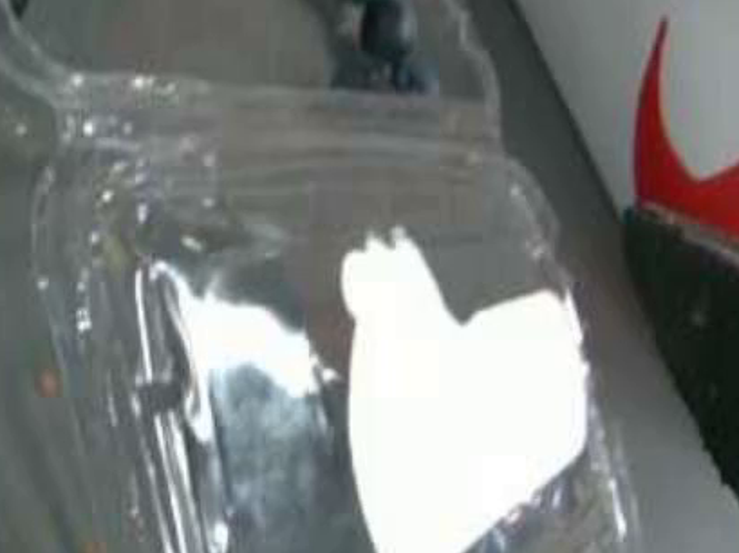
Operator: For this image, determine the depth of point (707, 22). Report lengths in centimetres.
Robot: 39.3 centimetres.
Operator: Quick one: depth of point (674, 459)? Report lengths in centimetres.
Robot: 34.5 centimetres.
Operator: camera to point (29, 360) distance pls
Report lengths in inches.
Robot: 6.4 inches.
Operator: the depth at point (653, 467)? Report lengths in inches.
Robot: 13.1 inches.
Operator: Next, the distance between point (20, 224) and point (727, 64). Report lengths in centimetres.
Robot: 30.9 centimetres.
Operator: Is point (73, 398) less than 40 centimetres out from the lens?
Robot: Yep.
